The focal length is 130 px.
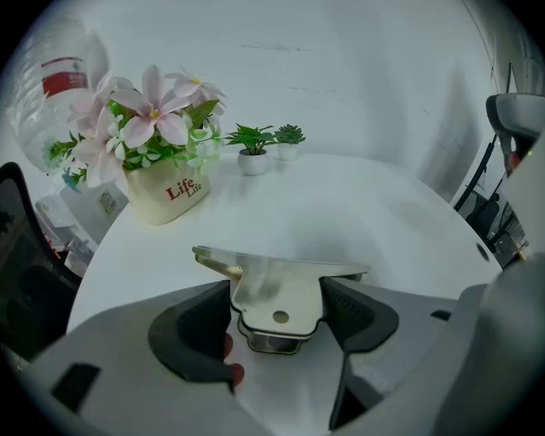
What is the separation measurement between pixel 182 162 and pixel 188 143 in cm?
6.7

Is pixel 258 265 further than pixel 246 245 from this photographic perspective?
No

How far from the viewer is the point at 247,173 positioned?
0.830 ft

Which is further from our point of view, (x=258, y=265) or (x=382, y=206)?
(x=382, y=206)

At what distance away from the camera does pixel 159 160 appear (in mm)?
121

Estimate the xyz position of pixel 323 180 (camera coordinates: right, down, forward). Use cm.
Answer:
(10.5, -7.7, 26.2)

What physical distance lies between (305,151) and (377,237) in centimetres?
38.3

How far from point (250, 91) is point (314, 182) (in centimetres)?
32.0

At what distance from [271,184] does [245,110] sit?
0.28 metres

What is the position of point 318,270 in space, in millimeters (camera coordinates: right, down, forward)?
(34, 39, 94)

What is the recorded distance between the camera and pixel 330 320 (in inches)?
2.74

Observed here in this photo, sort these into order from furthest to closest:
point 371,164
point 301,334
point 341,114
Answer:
point 371,164
point 341,114
point 301,334

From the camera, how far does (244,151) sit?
0.24 metres

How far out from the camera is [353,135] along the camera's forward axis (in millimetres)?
407

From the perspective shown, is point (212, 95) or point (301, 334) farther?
point (212, 95)

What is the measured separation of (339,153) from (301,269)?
1.663 ft

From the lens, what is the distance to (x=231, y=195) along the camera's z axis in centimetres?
20.9

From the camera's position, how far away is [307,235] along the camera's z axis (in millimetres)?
157

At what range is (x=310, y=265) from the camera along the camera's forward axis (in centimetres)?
9.7

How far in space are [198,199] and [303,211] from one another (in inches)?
6.13

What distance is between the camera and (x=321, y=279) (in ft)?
0.28

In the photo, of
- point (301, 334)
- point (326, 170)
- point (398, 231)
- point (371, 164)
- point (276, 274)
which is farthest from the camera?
point (371, 164)

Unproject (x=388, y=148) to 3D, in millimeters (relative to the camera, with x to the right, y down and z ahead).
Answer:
(507, -307, 441)
